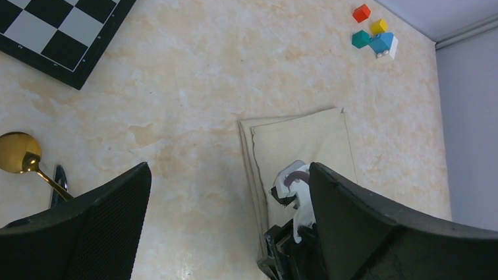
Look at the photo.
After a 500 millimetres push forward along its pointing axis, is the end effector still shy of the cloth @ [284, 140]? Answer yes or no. no
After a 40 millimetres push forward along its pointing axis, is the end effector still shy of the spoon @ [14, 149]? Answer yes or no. yes
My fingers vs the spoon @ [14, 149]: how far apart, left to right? 0.22 metres left, roughly.
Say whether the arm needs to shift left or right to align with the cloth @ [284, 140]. Right, judging by the image.
